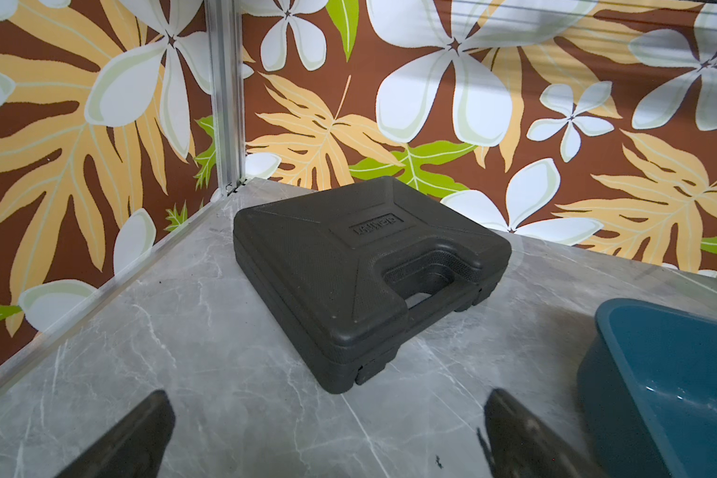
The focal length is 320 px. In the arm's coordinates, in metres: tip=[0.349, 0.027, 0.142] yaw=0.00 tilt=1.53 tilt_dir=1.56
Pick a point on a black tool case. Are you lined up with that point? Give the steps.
Black tool case: pixel (336, 253)
Where the gripper would land, going straight down: below the image
Gap right in the image ~ 0.016 m
Gap up in the image ~ 0.171 m
Image right, in the arm's axes = (cos(yaw), sin(yaw)) = (cos(0.00), sin(0.00)) = (1.000, 0.000)
Image up, in the arm's axes = (-sin(yaw), cos(yaw)) = (0.000, 1.000)
Move = gap right * image right + gap up * image up = 0.016 * (1.000, 0.000) + 0.171 * (0.000, 1.000) = (0.016, 0.171) m
Goal = tip + move = (0.349, 0.027) + (0.016, 0.171) = (0.365, 0.198) m
Length of the move = sqrt(0.016**2 + 0.171**2) = 0.172 m
Lined up (within 0.02 m)? 0.172 >= 0.02, so no
